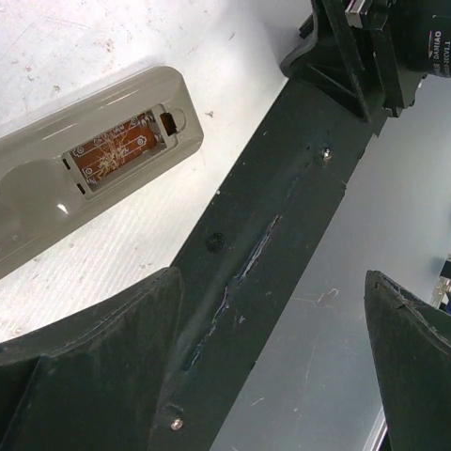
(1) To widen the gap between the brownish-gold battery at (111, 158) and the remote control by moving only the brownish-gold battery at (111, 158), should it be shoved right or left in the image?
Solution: right
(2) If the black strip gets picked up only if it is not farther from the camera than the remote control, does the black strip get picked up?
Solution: no
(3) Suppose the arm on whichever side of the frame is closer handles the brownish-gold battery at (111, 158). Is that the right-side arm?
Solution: no
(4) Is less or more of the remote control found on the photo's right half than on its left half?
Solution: less
